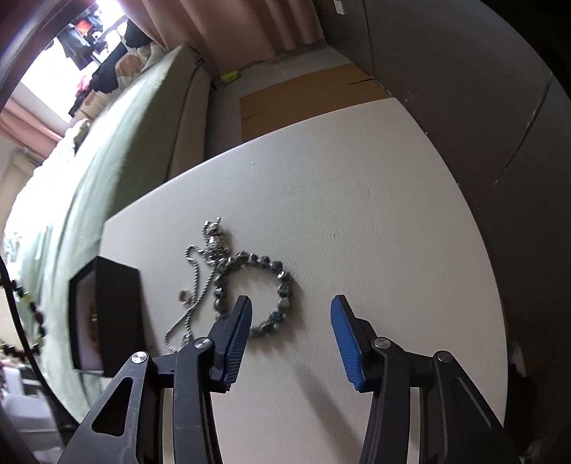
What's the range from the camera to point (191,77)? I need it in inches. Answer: 30.4
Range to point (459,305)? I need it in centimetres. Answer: 10.3
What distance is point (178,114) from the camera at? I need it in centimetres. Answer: 61.3
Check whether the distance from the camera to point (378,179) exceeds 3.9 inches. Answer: yes
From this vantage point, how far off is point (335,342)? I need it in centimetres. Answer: 12.5
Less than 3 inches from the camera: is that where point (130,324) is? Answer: no
